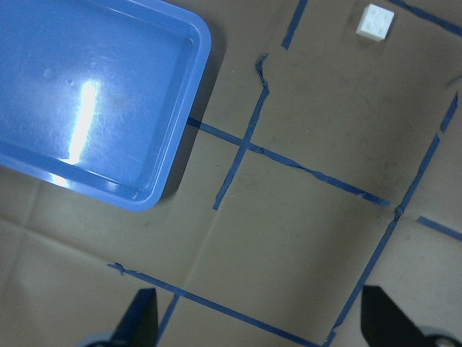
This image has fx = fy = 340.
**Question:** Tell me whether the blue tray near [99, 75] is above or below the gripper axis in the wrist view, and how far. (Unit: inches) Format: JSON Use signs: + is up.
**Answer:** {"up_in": 6.1}

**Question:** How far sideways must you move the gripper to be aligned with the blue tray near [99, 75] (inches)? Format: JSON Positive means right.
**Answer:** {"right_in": -7.5}

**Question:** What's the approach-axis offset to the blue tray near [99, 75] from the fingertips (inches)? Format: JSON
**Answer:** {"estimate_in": 12.1}

